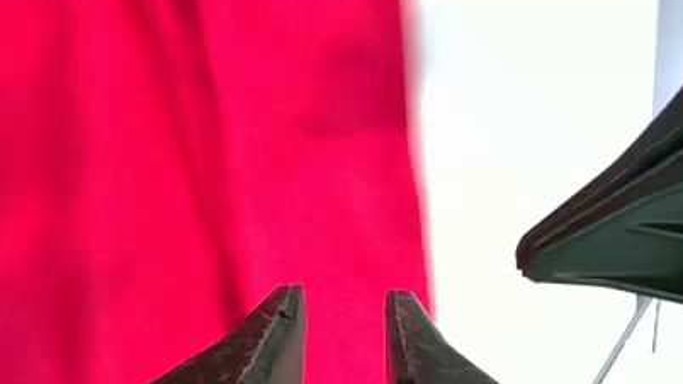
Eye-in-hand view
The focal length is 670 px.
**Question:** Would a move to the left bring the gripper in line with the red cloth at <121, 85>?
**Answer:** Yes.

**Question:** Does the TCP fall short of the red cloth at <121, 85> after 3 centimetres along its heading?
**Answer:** Yes.

